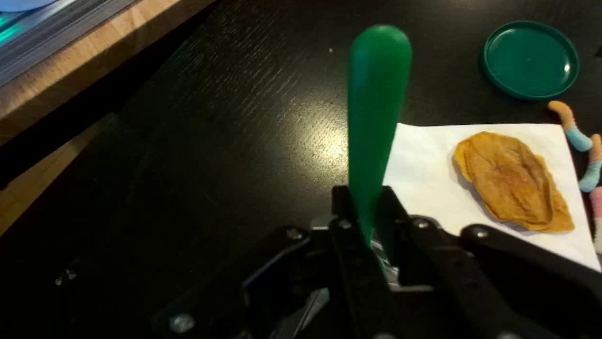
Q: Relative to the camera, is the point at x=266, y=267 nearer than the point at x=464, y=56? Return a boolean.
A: true
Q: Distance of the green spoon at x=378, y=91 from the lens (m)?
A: 0.117 m
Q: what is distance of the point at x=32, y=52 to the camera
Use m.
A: 0.386 m
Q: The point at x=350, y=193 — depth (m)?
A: 0.156 m
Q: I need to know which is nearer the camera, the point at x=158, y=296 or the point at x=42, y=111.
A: the point at x=158, y=296
